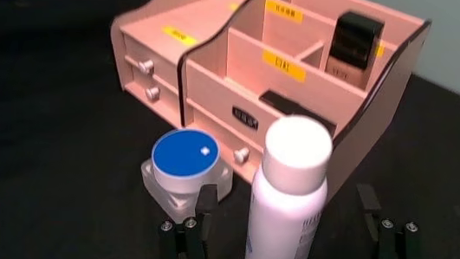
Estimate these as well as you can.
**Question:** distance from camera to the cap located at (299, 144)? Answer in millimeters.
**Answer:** That's 173 millimeters.

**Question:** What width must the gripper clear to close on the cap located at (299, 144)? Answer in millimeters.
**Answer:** Close to 32 millimeters.

